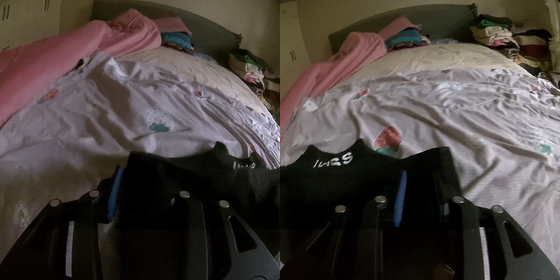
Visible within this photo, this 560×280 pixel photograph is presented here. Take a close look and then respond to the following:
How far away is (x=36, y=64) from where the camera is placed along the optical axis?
0.719ft

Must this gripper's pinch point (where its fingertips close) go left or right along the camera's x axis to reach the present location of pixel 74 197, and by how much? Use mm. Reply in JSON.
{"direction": "left", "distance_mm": 77}

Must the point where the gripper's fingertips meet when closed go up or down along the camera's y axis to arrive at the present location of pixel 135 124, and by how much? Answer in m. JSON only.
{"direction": "up", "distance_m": 0.059}

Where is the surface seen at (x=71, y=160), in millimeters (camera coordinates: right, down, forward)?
(-93, 28, 163)

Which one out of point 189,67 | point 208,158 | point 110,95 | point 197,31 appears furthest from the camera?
point 197,31

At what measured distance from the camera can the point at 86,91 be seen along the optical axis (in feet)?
0.990

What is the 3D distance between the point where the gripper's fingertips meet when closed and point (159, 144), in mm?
83

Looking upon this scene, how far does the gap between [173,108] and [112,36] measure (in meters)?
0.647

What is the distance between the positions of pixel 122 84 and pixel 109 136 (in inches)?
5.95

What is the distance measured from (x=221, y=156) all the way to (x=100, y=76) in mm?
355

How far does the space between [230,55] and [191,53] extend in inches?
28.57

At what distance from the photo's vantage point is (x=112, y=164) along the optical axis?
16.5 centimetres

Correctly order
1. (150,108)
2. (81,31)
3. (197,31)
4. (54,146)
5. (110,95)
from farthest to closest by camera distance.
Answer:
(197,31) → (81,31) → (110,95) → (150,108) → (54,146)

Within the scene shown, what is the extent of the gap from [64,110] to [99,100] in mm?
83

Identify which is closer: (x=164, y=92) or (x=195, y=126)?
(x=195, y=126)

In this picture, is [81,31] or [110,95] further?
[81,31]

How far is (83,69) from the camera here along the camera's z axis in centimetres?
36.4

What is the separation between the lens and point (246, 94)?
28.22 inches

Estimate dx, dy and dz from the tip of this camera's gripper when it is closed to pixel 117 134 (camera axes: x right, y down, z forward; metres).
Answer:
(-0.034, -0.041, 0.072)

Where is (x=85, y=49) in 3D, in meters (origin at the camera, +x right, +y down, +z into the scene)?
(-0.194, -0.326, 0.365)

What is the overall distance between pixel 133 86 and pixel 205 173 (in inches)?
9.35

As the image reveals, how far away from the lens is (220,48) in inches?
48.55

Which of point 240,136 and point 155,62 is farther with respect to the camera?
point 155,62

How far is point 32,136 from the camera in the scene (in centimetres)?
17.6

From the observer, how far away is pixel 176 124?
0.248 metres

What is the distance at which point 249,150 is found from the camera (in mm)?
247

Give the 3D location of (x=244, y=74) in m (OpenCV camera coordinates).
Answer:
(1.216, -0.748, 1.044)
